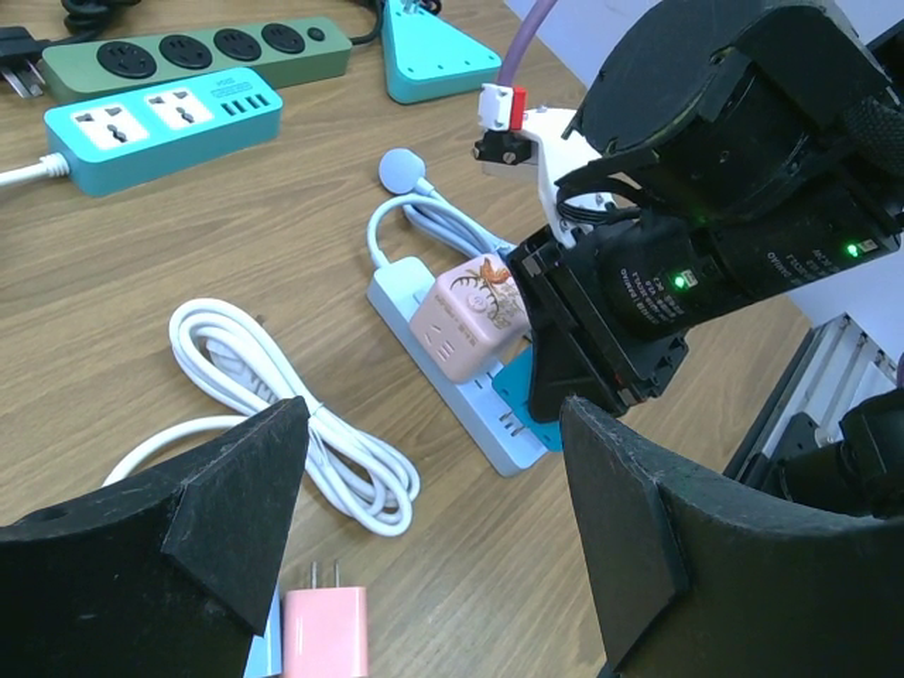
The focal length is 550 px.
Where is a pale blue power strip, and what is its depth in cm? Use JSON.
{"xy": [127, 140], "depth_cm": 35.8}
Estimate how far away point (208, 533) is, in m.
0.090
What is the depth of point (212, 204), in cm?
39.7
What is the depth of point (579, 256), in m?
0.257
